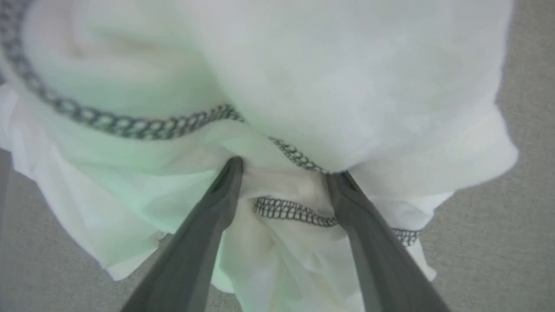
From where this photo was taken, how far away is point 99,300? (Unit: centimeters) 13.9 cm
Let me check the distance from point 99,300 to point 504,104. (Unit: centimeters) 29.5 cm
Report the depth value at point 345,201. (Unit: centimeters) 8.1 cm
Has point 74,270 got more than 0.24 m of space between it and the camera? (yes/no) no
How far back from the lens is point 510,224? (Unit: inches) 4.8 in
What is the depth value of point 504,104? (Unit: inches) 4.8 in
